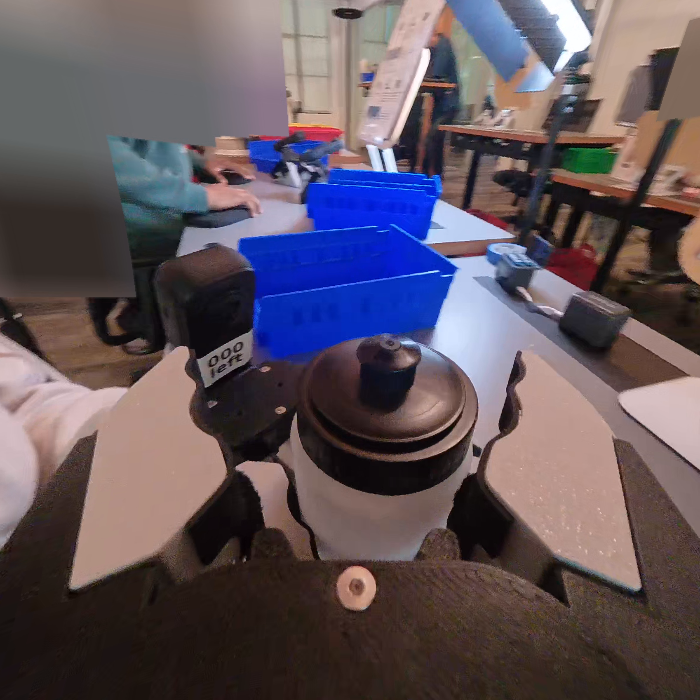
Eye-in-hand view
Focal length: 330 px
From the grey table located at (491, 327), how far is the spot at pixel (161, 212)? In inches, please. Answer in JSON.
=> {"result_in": 30.4}
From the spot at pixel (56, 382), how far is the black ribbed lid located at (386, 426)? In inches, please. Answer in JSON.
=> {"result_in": 14.2}
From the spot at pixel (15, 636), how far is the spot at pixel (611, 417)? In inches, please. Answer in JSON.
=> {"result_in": 19.4}
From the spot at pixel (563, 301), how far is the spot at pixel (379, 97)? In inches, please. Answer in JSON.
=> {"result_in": 34.1}
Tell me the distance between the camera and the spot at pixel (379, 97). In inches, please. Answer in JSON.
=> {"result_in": 41.2}
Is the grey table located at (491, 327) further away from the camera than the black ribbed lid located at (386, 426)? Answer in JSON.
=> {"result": true}
